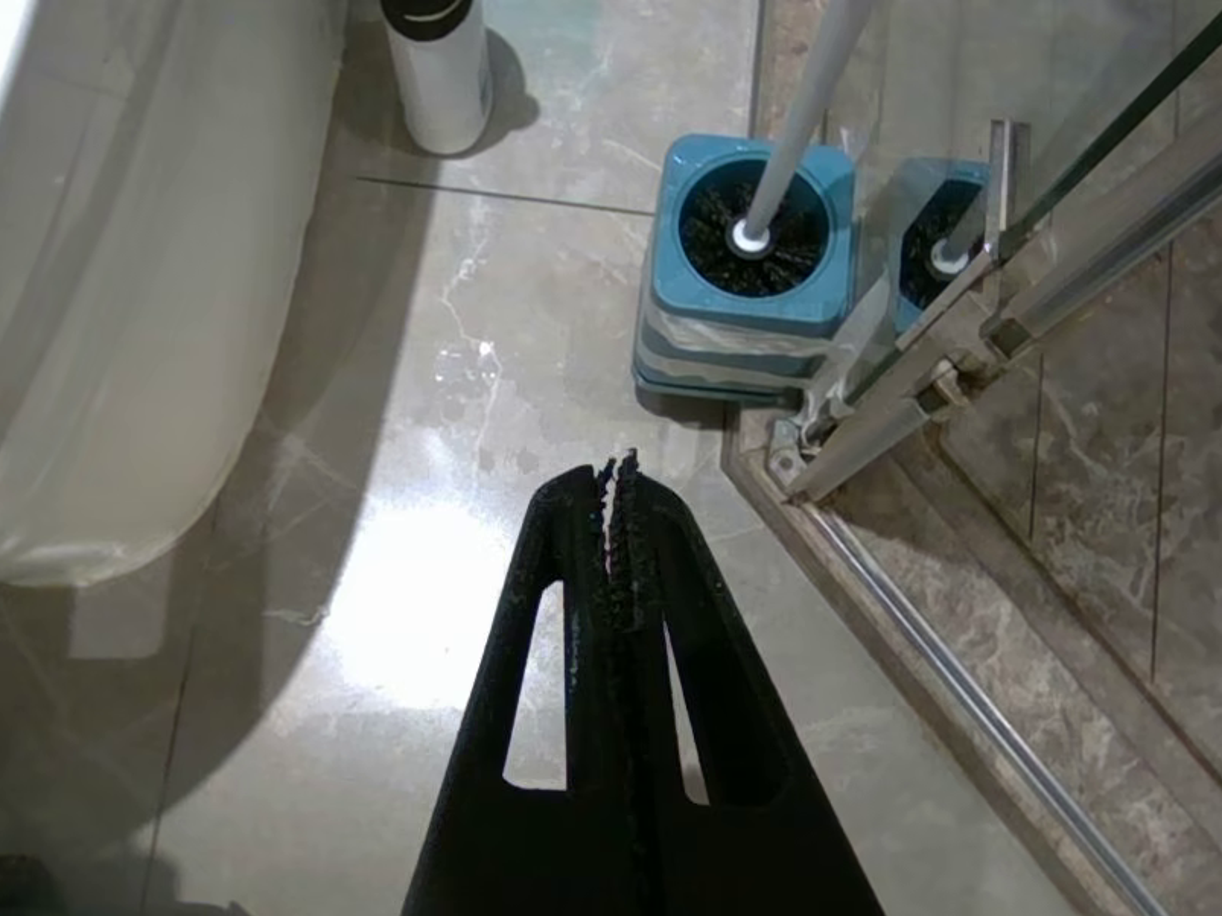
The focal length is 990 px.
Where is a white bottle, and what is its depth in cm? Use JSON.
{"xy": [451, 66], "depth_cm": 60.4}
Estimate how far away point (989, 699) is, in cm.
59.3
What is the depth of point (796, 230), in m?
0.513
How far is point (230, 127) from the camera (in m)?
0.545
